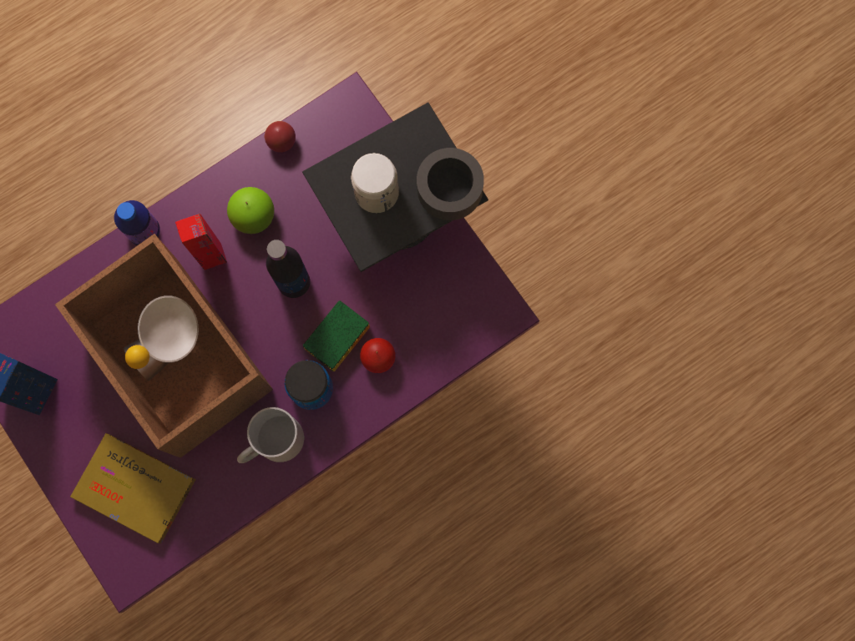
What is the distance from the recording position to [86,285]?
75.54 inches

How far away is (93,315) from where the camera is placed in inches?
80.22

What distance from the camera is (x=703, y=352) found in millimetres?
2788

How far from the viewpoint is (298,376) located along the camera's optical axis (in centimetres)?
196.2

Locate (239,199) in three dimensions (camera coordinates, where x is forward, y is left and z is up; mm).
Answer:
(2045, 332, 213)

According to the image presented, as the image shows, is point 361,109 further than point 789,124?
No

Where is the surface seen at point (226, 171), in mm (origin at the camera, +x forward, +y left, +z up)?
(2134, 370, 275)

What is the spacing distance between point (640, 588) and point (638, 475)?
0.259 metres

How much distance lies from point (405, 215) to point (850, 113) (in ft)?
4.910

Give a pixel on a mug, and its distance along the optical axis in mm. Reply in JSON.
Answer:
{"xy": [273, 436], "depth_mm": 2033}

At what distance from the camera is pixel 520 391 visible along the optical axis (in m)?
2.773

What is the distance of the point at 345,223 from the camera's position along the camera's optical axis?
76.63 inches

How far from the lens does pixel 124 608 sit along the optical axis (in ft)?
6.502

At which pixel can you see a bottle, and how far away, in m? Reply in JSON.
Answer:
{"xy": [287, 270], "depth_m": 1.928}

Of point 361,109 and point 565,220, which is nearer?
point 361,109

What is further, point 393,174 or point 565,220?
point 565,220

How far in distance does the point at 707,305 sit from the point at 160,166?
4.570 feet

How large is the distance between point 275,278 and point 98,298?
1.019 ft

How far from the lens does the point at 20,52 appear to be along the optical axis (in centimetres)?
295.6
